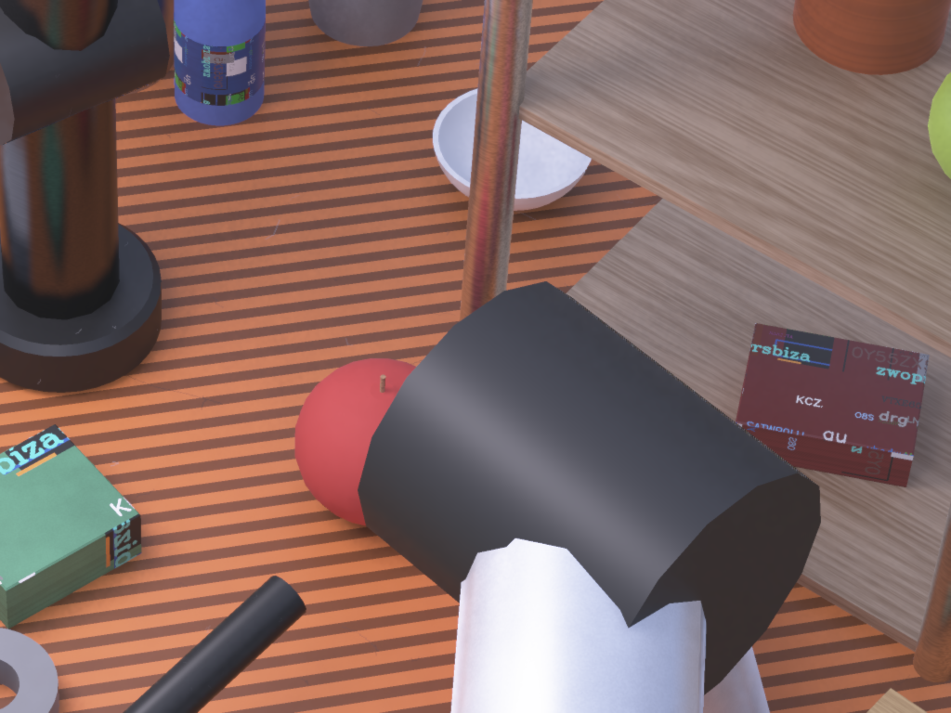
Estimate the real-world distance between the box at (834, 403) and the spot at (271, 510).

Just about 0.28 m.

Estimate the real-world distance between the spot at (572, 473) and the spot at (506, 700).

Just about 0.08 m.

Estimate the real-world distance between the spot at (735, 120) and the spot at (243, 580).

Just about 0.32 m.

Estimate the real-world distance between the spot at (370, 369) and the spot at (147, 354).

Just about 0.15 m.

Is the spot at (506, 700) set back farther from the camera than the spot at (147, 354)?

Nope.

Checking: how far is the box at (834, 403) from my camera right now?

1.84 m or so.

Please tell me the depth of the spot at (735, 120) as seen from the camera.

Roughly 1.72 m.

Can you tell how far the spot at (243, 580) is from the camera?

1.79 m.

